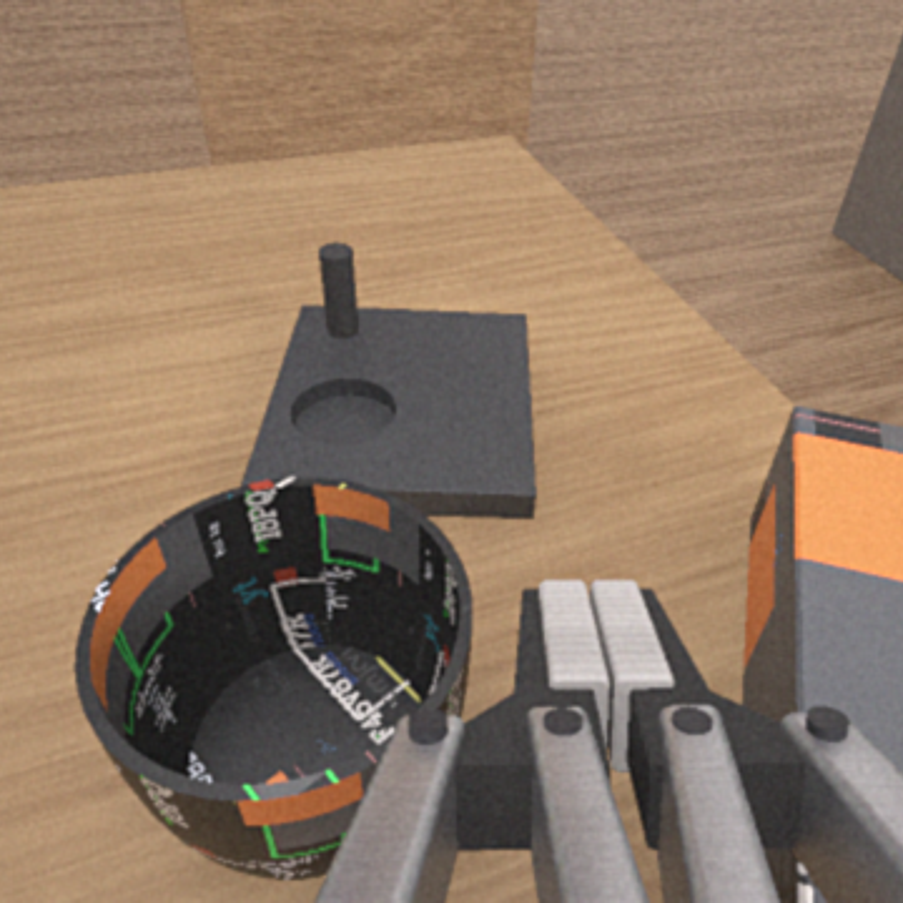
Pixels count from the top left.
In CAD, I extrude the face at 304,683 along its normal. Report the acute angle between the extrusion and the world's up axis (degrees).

0

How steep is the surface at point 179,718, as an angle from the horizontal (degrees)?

75

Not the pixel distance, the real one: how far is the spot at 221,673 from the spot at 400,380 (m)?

0.104

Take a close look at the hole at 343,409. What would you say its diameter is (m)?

0.030

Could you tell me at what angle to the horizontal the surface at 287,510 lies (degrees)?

89

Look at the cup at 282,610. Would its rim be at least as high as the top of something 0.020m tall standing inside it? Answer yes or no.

yes

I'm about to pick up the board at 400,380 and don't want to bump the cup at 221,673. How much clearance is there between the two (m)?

0.041

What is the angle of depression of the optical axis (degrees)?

42

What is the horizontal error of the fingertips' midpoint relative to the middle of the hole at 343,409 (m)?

0.112

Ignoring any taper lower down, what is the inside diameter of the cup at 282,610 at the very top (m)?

0.056

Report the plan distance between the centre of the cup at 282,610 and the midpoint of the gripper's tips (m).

0.048

